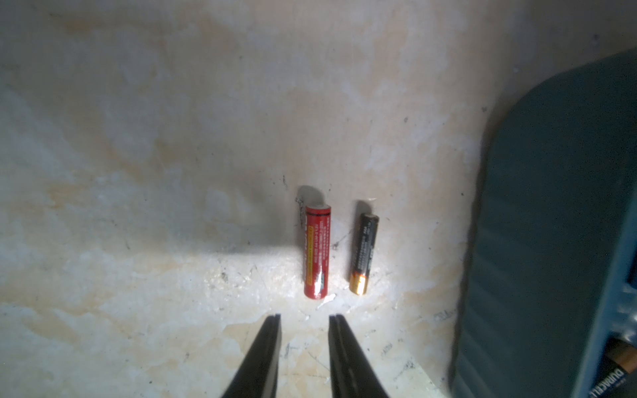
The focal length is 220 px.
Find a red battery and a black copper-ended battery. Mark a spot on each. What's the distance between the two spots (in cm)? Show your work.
Red battery: at (319, 212), depth: about 11.0 cm
Black copper-ended battery: at (359, 279), depth: about 12.4 cm
Offset in the image plane: about 4.3 cm
Depth offset = 12.4 - 11.0 = 1.4 cm
Total distance = sqrt(offset in the image plane^2 + depth offset^2) = sqrt(4.3^2 + 1.4^2) = 4.5 cm
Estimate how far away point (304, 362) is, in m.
0.14
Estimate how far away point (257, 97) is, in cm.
10.8
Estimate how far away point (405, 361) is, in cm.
15.1
